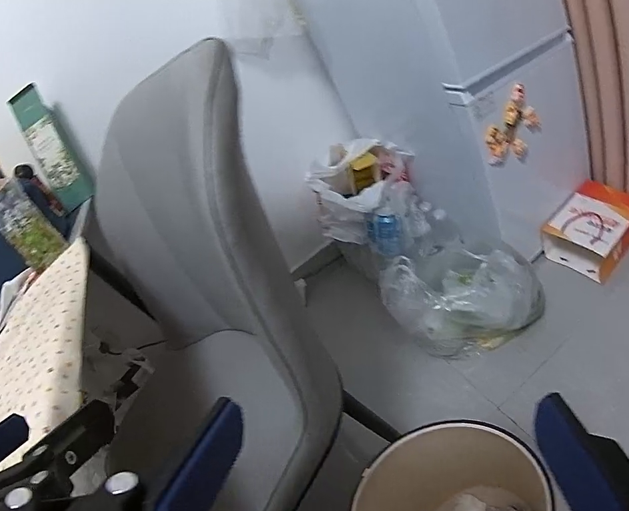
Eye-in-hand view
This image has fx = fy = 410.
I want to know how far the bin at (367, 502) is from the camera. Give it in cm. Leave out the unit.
44.6

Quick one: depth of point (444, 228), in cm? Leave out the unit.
106.7

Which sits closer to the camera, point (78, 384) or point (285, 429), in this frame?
point (78, 384)

